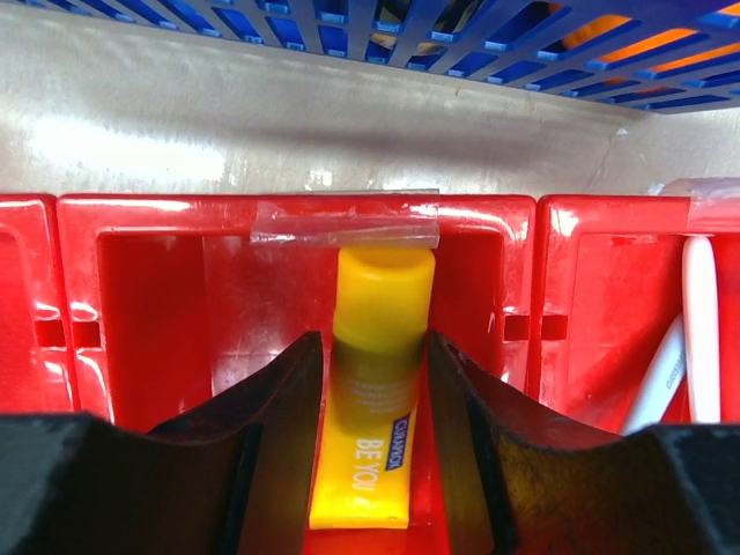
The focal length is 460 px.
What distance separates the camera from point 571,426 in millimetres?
73

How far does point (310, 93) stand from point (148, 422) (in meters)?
0.133

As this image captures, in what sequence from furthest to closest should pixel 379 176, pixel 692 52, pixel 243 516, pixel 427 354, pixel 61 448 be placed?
pixel 379 176, pixel 427 354, pixel 692 52, pixel 243 516, pixel 61 448

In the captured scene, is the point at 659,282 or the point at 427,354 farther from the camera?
the point at 659,282

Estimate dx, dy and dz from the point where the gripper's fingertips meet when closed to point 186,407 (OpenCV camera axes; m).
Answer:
(-0.070, 0.028, 0.018)

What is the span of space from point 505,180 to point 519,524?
0.158 metres

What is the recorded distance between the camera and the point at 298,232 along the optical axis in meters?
0.113

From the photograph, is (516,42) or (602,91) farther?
(602,91)

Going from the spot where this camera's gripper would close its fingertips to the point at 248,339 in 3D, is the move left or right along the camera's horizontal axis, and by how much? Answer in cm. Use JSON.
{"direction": "left", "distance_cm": 5.5}

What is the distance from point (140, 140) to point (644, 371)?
243 mm

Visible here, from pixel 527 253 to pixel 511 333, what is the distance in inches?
0.86

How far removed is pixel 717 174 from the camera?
19.9 centimetres

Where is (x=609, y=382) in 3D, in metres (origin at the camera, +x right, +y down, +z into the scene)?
(0.108, 0.046, 0.211)

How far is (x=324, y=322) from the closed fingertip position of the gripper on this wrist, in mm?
51

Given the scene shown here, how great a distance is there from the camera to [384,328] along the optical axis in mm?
128

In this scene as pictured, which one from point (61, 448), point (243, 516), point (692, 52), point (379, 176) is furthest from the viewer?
point (379, 176)

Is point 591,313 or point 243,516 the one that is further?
point 591,313

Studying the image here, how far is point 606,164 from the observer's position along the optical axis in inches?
7.67

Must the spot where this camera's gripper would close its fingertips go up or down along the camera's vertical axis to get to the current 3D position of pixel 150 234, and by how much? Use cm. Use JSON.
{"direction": "up", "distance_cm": 3.0}

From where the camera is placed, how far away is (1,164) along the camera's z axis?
178 millimetres

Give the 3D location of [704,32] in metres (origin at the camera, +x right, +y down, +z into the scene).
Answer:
(0.072, -0.055, 0.099)

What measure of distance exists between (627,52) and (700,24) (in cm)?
3.0

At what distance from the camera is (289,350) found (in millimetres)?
120

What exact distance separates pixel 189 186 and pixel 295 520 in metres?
0.139

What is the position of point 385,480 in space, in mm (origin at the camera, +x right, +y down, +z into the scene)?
(2, 71, 164)

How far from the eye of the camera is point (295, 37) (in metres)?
0.158

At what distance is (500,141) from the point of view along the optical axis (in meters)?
0.190
